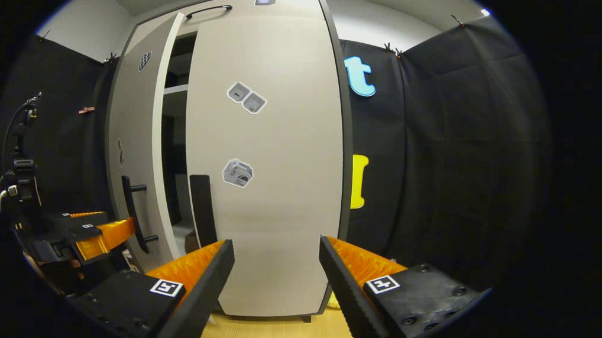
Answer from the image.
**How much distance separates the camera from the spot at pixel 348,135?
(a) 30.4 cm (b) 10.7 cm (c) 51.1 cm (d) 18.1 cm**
(a) 30.4 cm

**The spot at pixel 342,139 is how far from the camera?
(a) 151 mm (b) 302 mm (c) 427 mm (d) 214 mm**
(b) 302 mm

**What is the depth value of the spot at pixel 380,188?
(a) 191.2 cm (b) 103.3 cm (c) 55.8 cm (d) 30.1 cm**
(b) 103.3 cm

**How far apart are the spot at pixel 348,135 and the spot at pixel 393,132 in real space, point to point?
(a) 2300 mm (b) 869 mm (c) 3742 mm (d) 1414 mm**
(b) 869 mm

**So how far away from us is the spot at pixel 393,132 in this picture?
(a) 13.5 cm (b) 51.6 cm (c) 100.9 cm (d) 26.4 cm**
(c) 100.9 cm

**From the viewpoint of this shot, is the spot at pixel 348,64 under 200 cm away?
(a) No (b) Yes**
(b) Yes

